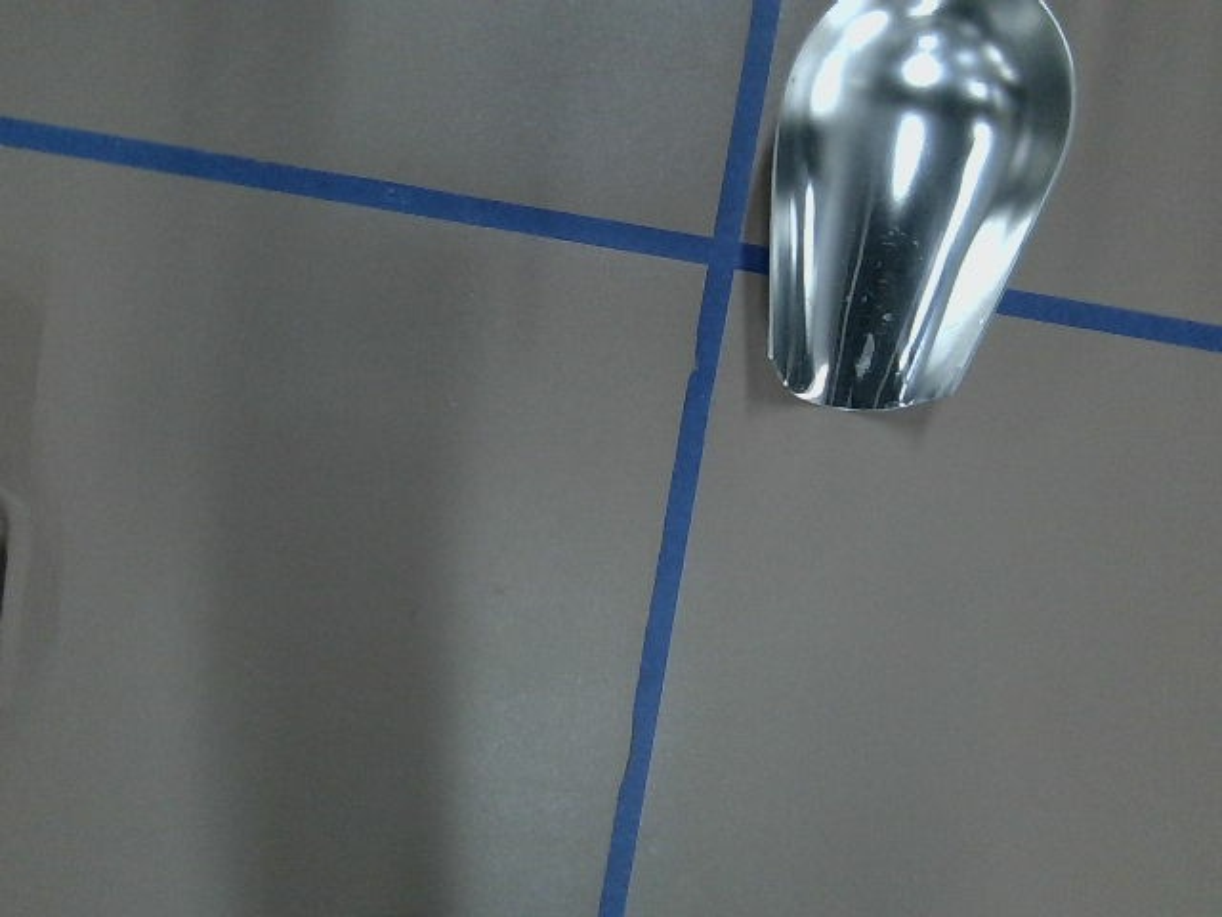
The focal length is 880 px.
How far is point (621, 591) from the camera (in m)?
0.34
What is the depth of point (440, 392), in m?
0.33
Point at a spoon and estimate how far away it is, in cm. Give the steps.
Pixel: (927, 109)
Endpoints: (774, 199), (1041, 207)
Span in the image = √((1041 − 774)² + (207 − 199)²) = 267 px
Real span ≈ 9.2 cm
Distance from the camera = focal length × real span ÷ span in the image = 880 × 9.2 ÷ 267 = 30.3 cm
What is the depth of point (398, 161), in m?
0.32
